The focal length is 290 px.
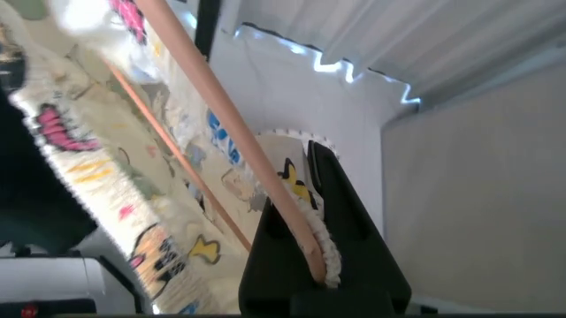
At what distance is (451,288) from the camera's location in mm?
1008

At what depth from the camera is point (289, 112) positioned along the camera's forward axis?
1304 millimetres

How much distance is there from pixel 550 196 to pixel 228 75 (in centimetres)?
118.9

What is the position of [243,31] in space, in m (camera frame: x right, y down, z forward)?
(-0.174, -0.595, 1.315)

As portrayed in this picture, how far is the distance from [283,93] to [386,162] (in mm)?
603

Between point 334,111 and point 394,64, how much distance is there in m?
0.405

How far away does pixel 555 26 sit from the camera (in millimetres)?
1027

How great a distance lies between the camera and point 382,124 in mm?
1479

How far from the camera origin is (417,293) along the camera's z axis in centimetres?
111.5

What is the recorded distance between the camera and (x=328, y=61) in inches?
55.26

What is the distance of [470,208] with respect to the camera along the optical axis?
1001mm

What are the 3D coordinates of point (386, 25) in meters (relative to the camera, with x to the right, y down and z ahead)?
(0.436, -0.556, 1.168)

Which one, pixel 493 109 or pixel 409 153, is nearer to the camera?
pixel 493 109

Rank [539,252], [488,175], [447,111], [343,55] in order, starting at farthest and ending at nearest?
1. [343,55]
2. [447,111]
3. [488,175]
4. [539,252]

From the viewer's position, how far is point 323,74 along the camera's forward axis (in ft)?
4.642

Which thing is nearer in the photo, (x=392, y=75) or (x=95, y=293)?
(x=95, y=293)

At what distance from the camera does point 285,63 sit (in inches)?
53.33

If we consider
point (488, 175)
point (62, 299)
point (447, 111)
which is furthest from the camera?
point (447, 111)

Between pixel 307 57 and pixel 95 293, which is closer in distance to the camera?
pixel 95 293

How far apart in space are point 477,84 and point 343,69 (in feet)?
1.942

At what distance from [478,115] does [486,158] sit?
0.551 feet

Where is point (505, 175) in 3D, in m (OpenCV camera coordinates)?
(0.734, 0.051, 0.922)

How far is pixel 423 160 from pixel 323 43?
705mm
